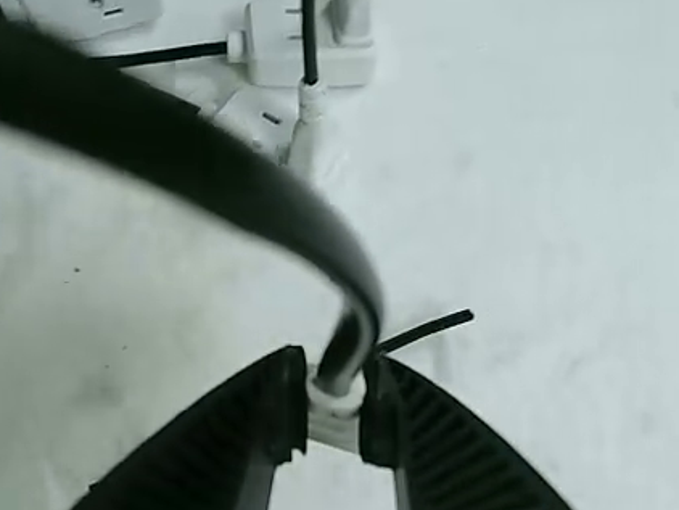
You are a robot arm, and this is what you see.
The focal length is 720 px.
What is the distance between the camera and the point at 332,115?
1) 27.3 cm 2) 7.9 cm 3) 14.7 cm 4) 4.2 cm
1) 27.3 cm
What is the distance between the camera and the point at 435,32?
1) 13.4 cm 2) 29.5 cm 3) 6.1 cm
2) 29.5 cm
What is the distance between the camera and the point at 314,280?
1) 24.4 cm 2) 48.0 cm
1) 24.4 cm
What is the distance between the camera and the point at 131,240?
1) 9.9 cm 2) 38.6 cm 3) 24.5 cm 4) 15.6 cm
3) 24.5 cm
